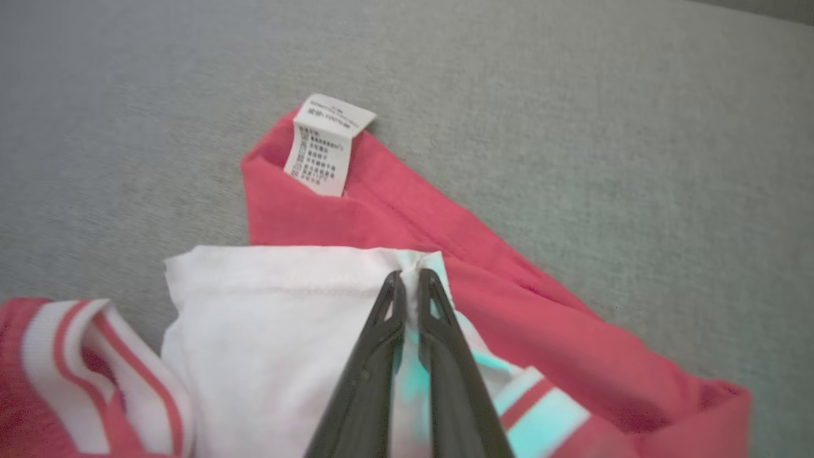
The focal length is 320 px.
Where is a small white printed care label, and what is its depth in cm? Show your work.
Pixel: (327, 146)
Edge pixels: (294, 131), (350, 155)
Size in pixels = √((350 - 294)² + (155 - 131)²) = 61 px
Physical size ≈ 2.5 cm
Depth = focal length × physical size / size in pixels = 320 × 2.5 / 61 = 13.1 cm
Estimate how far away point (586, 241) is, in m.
0.118
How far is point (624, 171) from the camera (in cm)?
12.8
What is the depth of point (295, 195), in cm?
12.2
